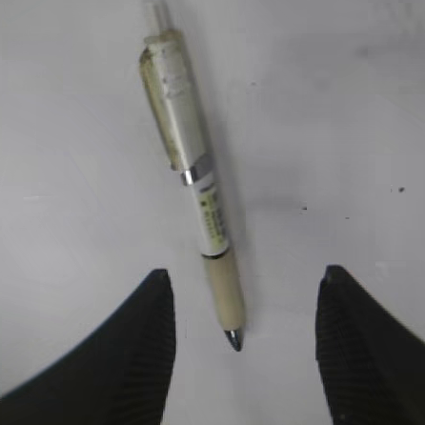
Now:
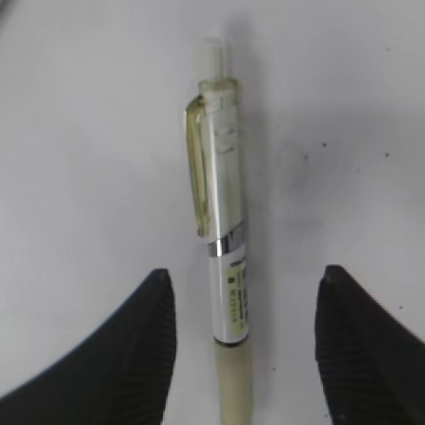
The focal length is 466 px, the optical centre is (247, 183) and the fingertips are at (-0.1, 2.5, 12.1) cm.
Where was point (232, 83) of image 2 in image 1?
[171, 34]
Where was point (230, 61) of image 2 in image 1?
[167, 13]
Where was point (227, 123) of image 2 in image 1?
[173, 70]
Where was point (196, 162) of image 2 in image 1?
[156, 106]
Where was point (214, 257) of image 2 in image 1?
[187, 185]
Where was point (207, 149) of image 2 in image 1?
[161, 94]
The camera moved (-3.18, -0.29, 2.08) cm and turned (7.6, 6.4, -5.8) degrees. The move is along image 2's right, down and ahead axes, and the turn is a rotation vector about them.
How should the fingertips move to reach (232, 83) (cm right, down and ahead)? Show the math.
Match in image 1: (171, 34)
Lens distortion: small
With the camera's turn undone = (171, 34) rotated by (-7.6, -6.4, 5.8) degrees = (132, 88)
Shift in x = 132 - 232 = -100 px
Pixels from centre = 132 - 247 = -115 px
Depth = (focal length * move right - pixels from centre * move ahead) / shift = (466 * (-3.18) - (-115) * 2.08) / (-100) = (-1481.88 - (-239.2)) / (-100) = -1242.68 / (-100) = 12.4 cm
Right of the camera = (x - centre x) * depth / focal length = (232 - 247) * 12.4 / 466 = -0.4 cm
Down from the camera = (y - centre y) * depth / focal length = (83 - 183) * 12.4 / 466 = -2.7 cm
From the fingertips = (right, down, depth) - fingertips = (-0.4, -2.7, 12.4) - (-0.1, 2.5, 12.1) = (-0.3, -5.2, 0.3) cm
Would the fingertips close on that exact spot? no
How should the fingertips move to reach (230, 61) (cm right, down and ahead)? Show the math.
Match in image 1: (167, 13)
Lens distortion: small
With the camera's turn undone = (167, 13) rotated by (-7.6, -6.4, 5.8) degrees = (131, 67)
Shift in x = 131 - 230 = -99 px
Pixels from centre = 131 - 247 = -116 px
Depth = (focal length * move right - pixels from centre * move ahead) / shift = (466 * (-3.18) - (-116) * 2.08) / (-99) = (-1481.88 - (-241.28)) / (-99) = -1240.6 / (-99) = 12.5 cm
Right of the camera = (x - centre x) * depth / focal length = (230 - 247) * 12.5 / 466 = -0.5 cm
Down from the camera = (y - centre y) * depth / focal length = (61 - 183) * 12.5 / 466 = -3.3 cm
From the fingertips = (right, down, depth) - fingertips = (-0.5, -3.3, 12.5) - (-0.1, 2.5, 12.1) = (-0.4, -5.8, 0.4) cm
Would the fingertips close on that exact spot? no
